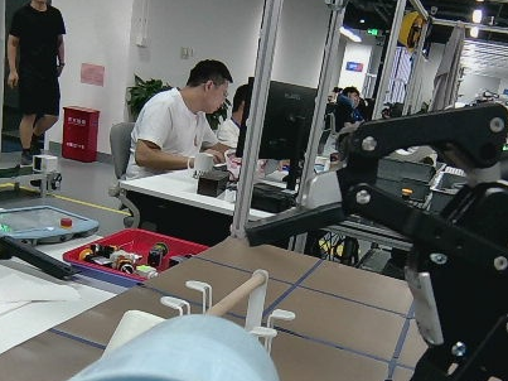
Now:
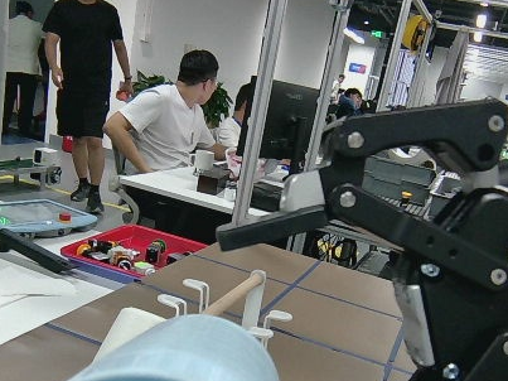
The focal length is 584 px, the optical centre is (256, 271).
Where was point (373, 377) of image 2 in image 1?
[378, 374]
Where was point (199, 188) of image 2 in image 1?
[200, 191]
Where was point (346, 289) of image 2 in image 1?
[348, 287]
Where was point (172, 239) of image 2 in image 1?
[173, 241]
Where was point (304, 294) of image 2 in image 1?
[307, 293]
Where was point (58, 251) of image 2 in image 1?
[60, 257]
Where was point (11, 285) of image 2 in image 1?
[15, 292]
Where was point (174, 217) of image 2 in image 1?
[175, 220]
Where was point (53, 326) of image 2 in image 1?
[57, 331]
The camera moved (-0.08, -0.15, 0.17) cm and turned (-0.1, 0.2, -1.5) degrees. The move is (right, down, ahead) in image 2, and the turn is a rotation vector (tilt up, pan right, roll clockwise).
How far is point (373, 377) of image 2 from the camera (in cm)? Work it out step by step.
Match in image 1: (378, 374)
Lens distortion: small
Without the rotation = (378, 374) rotated by (0.1, -0.2, 1.5) degrees = (373, 376)
Disparity in y = 376 - 377 = -1 px, too small to triangulate
Depth by eye ≈ 89.7 cm
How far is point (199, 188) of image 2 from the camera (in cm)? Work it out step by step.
Match in image 1: (200, 191)
Lens distortion: small
Without the rotation = (200, 191) rotated by (0.1, -0.2, 1.5) degrees = (200, 188)
Disparity in x = 200 - 199 = 1 px, too small to triangulate
Depth by eye ≈ 227.6 cm
